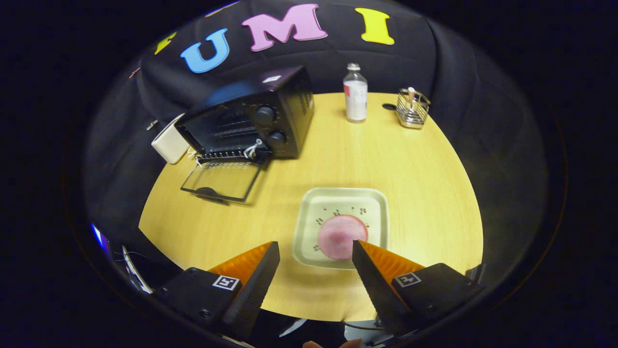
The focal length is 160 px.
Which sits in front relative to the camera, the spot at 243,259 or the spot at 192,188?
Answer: spot at 243,259
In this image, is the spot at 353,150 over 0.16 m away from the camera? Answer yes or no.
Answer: Yes.
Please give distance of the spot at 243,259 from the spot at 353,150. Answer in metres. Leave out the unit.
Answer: 0.335
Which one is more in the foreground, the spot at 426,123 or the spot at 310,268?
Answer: spot at 310,268
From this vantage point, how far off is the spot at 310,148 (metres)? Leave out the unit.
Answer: 0.390
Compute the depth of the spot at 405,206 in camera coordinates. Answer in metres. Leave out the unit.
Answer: 0.252
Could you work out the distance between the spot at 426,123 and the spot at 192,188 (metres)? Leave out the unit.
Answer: 0.772
